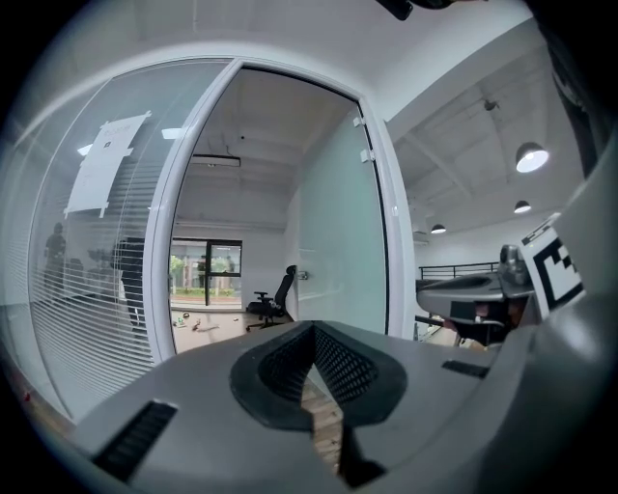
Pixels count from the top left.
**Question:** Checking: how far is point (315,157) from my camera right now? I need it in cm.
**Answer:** Close to 134.8 cm.

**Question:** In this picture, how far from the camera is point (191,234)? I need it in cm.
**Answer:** Roughly 311.3 cm from the viewpoint.

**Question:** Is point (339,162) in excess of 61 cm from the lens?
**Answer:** yes

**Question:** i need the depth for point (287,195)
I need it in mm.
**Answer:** About 3829 mm from the camera.

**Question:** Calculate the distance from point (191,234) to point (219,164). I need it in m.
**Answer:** ~2.082 m

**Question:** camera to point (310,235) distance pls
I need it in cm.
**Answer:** The camera is 132.2 cm from point (310,235).

